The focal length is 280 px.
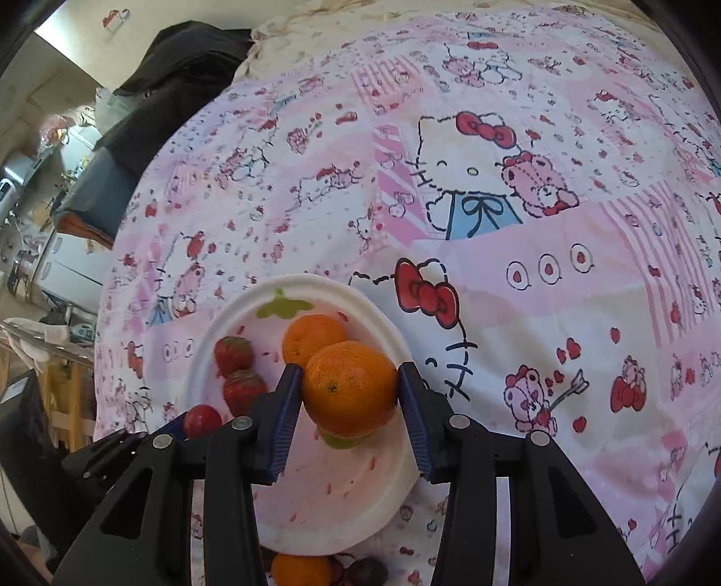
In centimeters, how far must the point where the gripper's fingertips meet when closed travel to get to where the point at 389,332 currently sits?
3.7

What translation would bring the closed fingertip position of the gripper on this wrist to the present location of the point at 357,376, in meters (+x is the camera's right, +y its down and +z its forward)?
(0.002, -0.008, -0.028)

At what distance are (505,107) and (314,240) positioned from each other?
0.212 meters

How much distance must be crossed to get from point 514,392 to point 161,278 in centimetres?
38.1

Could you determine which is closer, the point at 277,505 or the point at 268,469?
the point at 268,469

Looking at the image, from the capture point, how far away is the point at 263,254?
0.230 m

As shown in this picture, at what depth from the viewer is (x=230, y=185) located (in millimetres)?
308

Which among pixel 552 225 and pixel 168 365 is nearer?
pixel 552 225

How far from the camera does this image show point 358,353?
110mm

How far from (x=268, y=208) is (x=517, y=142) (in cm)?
23.5

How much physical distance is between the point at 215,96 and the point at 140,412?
978 mm

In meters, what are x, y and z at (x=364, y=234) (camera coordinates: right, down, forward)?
(0.010, -0.045, 0.189)

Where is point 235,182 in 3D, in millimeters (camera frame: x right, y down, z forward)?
(-143, -147, 307)

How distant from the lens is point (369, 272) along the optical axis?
0.583 feet

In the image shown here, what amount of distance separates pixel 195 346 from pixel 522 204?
11.35 inches

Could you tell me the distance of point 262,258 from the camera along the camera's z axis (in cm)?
22.9

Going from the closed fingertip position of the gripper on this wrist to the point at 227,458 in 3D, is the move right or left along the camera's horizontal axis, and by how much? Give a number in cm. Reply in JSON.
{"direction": "left", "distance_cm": 3.2}

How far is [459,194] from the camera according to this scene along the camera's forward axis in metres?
0.171

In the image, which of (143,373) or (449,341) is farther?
(143,373)

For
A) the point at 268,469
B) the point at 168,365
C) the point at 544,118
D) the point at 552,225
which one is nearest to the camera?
the point at 268,469

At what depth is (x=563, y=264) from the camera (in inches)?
4.86

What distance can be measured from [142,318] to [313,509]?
284 millimetres

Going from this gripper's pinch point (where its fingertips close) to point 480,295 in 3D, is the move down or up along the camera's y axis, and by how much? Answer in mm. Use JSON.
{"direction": "up", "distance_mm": 39}

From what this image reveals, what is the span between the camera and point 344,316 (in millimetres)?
178

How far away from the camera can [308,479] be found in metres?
0.163

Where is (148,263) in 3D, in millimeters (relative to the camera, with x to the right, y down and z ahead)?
(-274, -49, 305)

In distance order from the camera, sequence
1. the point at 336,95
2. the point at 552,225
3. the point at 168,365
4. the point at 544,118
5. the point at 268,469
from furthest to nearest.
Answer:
the point at 336,95 → the point at 168,365 → the point at 544,118 → the point at 552,225 → the point at 268,469
